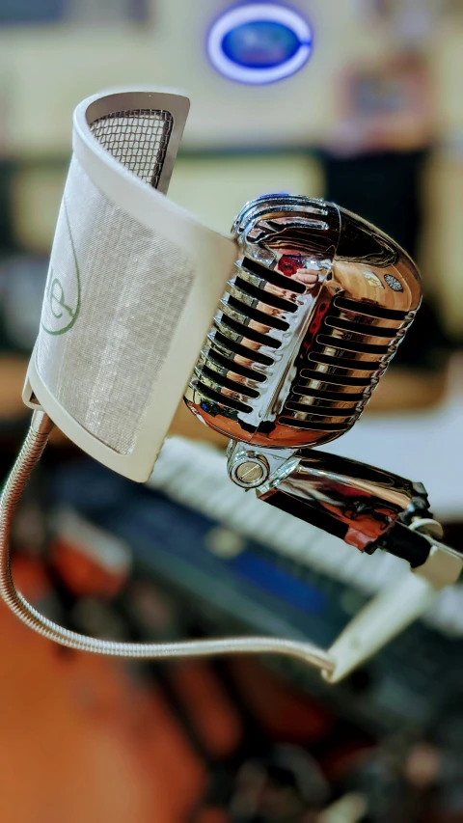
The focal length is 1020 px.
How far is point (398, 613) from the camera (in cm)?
62.5
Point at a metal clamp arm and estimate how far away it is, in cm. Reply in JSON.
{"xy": [353, 503], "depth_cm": 50.9}
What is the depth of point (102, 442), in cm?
45.7
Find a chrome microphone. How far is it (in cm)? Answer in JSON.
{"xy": [310, 365], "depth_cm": 44.7}
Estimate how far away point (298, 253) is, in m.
0.43
